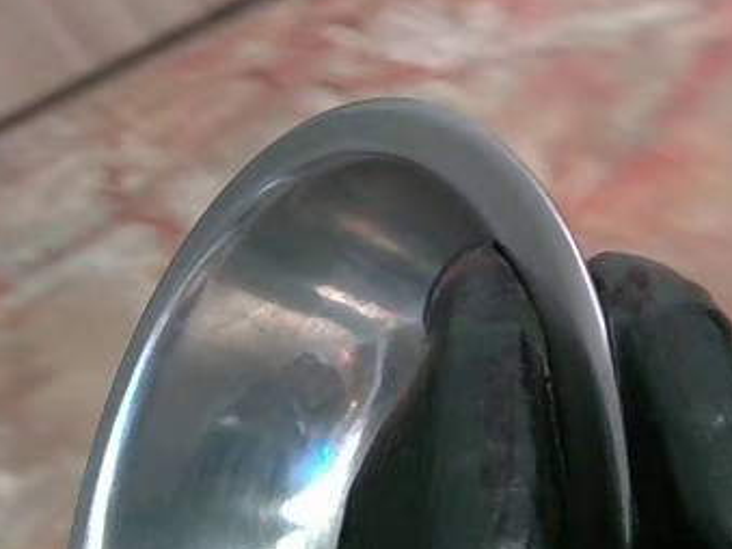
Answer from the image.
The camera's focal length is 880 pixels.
### Does the point at <59, 266> appear closer to the camera than the point at <694, 22> in this picture? True or false?
False

### How far does the camera sit from the point at <534, 236>? I need it in cm.
Around 8.7 cm

### distance camera the point at <448, 27>
I need it in cm.
Around 59.1 cm

### Estimate how far the point at <232, 411> lies from the point at <59, 266> in the physical scene. I need it in cm.
Around 49.5 cm

### How far does the camera sit from the point at <111, 215>? I need it in cm.
Around 64.4 cm

### what is distance of the point at <232, 411> to the camera
I need it in cm.
Around 15.7 cm

### How far do you reckon the point at <694, 22> is from the point at <534, 236>? I need it in cm.
Around 38.4 cm

